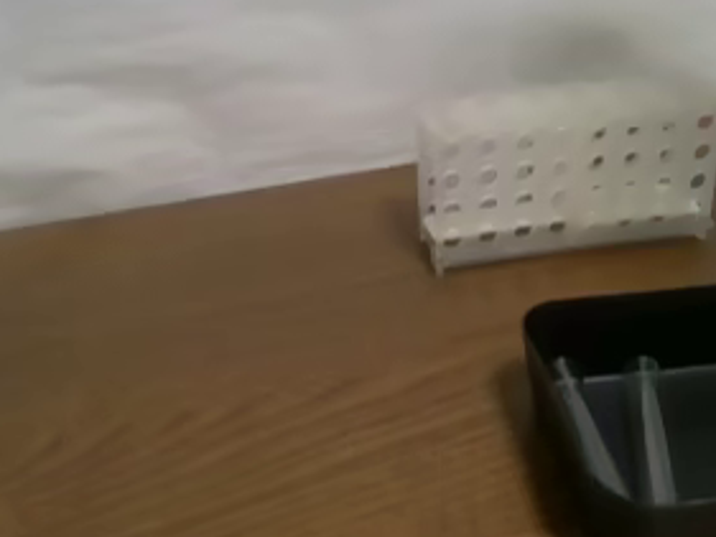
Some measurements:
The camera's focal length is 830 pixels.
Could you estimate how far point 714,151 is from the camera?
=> 20 inches
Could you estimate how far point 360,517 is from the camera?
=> 13 inches
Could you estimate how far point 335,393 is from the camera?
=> 16 inches
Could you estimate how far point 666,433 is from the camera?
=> 15 inches
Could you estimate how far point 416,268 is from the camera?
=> 20 inches
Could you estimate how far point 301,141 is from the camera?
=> 25 inches
